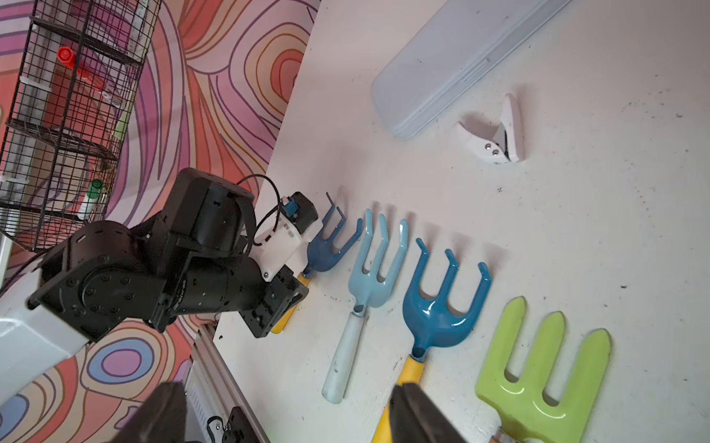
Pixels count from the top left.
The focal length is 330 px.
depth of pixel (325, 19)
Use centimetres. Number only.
60.1
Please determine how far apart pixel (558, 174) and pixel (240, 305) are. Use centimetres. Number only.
32.2
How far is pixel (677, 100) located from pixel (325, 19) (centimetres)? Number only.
50.4
